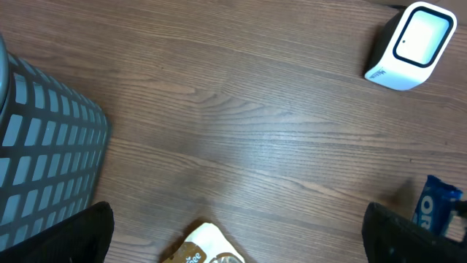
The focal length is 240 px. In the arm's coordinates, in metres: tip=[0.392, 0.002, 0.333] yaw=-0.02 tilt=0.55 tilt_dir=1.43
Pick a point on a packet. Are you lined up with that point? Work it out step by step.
Packet: pixel (206, 248)
Going straight down, the gripper lands at: (220, 166)
Error right in the picture ≈ -0.021 m
Error up in the picture ≈ -0.134 m
Picture right, in the arm's axes = (cos(yaw), sin(yaw)) = (cos(-0.02), sin(-0.02)) = (1.000, -0.020)
Picture up, in the arm's axes = (-sin(yaw), cos(yaw)) = (0.020, 1.000)
Move = error right × picture right + error up × picture up = -0.021 × (1.000, -0.020) + (-0.134) × (0.020, 1.000) = (-0.024, -0.134) m
Goal = tip + move = (0.392, 0.002) + (-0.024, -0.134) = (0.368, -0.132) m
Distance to move = √((-0.024)² + (-0.134)²) = 0.136 m
Lined up (within 0.02 m)? 0.136 ≥ 0.02, so no
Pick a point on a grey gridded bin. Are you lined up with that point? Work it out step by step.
Grey gridded bin: pixel (54, 123)
Going straight down, the gripper lands at: (220, 166)
Error right in the picture ≈ -0.173 m
Error up in the picture ≈ 0.053 m
Picture right, in the arm's axes = (cos(yaw), sin(yaw)) = (cos(-0.02), sin(-0.02)) = (1.000, -0.020)
Picture up, in the arm's axes = (-sin(yaw), cos(yaw)) = (0.020, 1.000)
Move = error right × picture right + error up × picture up = -0.173 × (1.000, -0.020) + 0.053 × (0.020, 1.000) = (-0.172, 0.056) m
Goal = tip + move = (0.392, 0.002) + (-0.172, 0.056) = (0.220, 0.058) m
Distance to move = √((-0.172)² + 0.056²) = 0.181 m
Lined up (within 0.02 m)? 0.181 ≥ 0.02, so no
